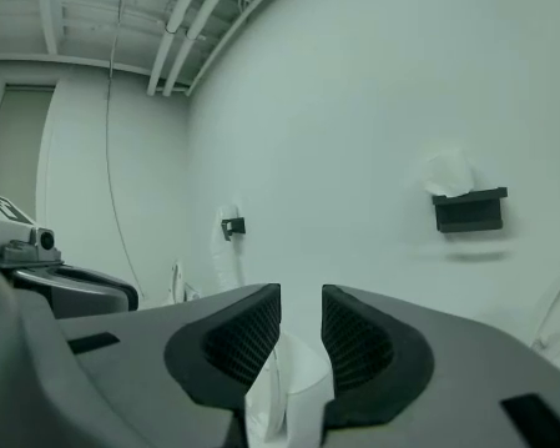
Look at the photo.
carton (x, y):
not in frame
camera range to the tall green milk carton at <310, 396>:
not in frame
